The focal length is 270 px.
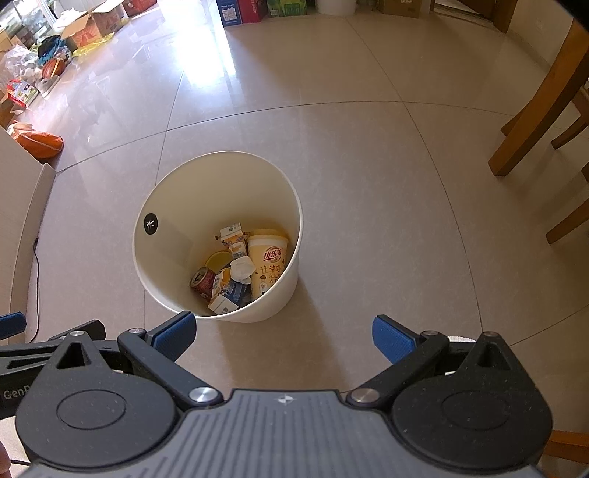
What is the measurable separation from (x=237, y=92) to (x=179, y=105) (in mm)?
215

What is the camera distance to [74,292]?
619 millimetres

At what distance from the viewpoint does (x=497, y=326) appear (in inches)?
19.56

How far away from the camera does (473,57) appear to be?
856 mm

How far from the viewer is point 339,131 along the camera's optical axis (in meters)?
0.716

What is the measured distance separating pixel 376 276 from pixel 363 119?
1.551 feet

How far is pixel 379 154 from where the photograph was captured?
2.230ft

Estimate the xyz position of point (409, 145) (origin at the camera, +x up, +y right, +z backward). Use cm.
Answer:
(29.6, 35.5, -68.5)

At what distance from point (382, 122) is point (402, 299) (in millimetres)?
515

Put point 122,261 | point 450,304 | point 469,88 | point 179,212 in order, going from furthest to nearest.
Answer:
point 469,88
point 122,261
point 450,304
point 179,212

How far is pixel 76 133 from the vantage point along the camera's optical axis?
2.856 ft

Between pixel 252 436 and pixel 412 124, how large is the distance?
88.1 cm

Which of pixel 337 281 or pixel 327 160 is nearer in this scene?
pixel 337 281

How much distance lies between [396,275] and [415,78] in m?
0.769

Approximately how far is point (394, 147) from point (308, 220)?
1.102ft

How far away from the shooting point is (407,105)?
2.425 feet

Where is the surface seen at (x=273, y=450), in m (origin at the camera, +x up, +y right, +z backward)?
(-0.037, -0.002, -0.040)

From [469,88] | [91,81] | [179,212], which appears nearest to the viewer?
[179,212]

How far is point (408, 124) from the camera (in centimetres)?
71.0

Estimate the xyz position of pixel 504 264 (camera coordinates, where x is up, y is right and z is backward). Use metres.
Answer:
(-0.040, 0.574, -0.545)

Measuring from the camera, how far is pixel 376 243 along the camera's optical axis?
0.596 m

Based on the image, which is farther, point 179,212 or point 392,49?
point 392,49
